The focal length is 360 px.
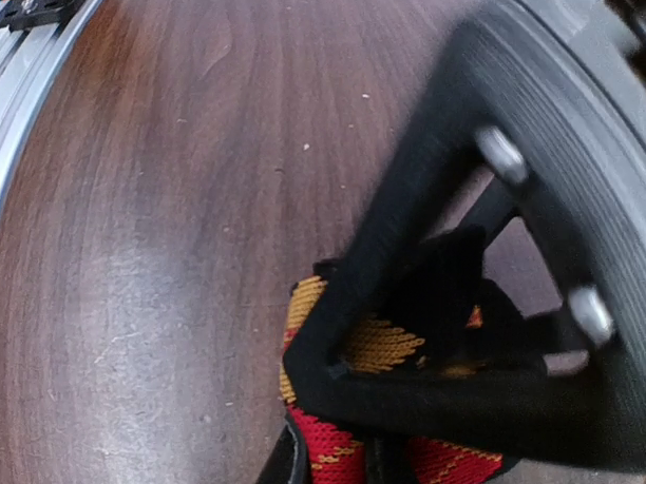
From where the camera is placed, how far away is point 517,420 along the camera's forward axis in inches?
1.53

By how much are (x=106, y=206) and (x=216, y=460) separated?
97mm

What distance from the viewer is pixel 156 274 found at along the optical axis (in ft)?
0.368

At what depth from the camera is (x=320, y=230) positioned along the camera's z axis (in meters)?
0.131

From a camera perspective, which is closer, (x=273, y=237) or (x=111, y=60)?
(x=273, y=237)

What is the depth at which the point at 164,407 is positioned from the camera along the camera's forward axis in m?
0.095

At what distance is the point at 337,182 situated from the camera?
0.142 m

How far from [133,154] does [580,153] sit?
146 millimetres

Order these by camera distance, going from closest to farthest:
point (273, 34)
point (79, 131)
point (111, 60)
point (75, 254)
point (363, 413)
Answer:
point (363, 413) < point (75, 254) < point (79, 131) < point (111, 60) < point (273, 34)

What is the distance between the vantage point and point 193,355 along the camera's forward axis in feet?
0.340

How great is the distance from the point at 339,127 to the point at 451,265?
0.094 meters

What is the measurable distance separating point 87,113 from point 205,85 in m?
0.058

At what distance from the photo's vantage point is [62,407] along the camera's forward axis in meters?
0.086

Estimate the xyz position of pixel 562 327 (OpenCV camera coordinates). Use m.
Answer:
(0.067, 0.024, 0.083)

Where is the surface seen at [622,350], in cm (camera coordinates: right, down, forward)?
(3.2, 1.2, 2.8)

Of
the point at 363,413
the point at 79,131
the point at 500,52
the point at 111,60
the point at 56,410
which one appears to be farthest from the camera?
the point at 111,60

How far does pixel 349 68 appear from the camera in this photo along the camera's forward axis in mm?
177

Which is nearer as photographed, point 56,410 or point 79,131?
point 56,410

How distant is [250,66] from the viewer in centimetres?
16.3

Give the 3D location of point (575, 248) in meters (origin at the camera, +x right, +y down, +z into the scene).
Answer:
(0.029, 0.001, 0.034)

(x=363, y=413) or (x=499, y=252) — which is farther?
(x=499, y=252)

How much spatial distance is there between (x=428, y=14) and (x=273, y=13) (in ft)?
0.409

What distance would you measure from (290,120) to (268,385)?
10.9 cm
